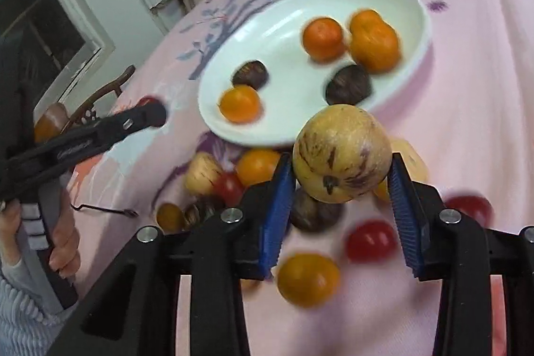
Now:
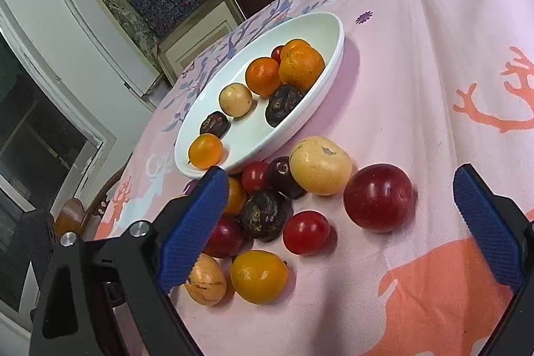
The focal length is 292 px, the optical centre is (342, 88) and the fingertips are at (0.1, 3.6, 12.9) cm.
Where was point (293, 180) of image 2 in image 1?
[365, 182]
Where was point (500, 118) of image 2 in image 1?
out of view
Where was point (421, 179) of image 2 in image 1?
[496, 206]
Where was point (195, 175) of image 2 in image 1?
[223, 128]
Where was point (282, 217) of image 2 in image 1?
[339, 216]
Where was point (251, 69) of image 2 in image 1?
[313, 27]
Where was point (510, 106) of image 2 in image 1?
out of view
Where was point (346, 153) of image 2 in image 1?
[422, 160]
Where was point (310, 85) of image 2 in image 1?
[383, 69]
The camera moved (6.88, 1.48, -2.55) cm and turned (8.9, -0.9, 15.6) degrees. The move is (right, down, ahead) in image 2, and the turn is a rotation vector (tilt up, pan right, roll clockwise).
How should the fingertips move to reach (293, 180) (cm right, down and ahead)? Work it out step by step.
Same point in image 1: (365, 182)
Lens distortion: small
Corrected for the turn = (365, 182) rotated by (-8.9, 0.9, -15.6) degrees = (404, 224)
Parallax in x = 404 - 293 = 111 px
Pixels from centre = 404 - 342 = 62 px
Depth = (focal length · move right - pixels from centre · move ahead) / parallax = (292 · 6.88 - 62 · (-2.55)) / 111 = (2008.96 - (-158.1)) / 111 = 2167.06 / 111 = 19.5 cm
Right of the camera ≈ -3.4 cm
Down from the camera ≈ 6.5 cm
From the fingertips = (right, down, depth) - fingertips = (-3.4, 6.5, 19.5) - (0.1, 3.6, 12.9) = (-3.5, 2.9, 6.6) cm
Between the fingers? no
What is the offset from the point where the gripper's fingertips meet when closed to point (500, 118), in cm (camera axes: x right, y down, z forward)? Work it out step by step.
Same point in image 1: out of view, so can't triangulate
Depth ≈ 15.5 cm
Right of the camera ≈ 9.4 cm
Down from the camera ≈ 1.8 cm
From the fingertips = (right, down, depth) - fingertips = (9.4, 1.8, 15.5) - (0.1, 3.6, 12.9) = (9.3, -1.8, 2.6) cm
Between the fingers? no
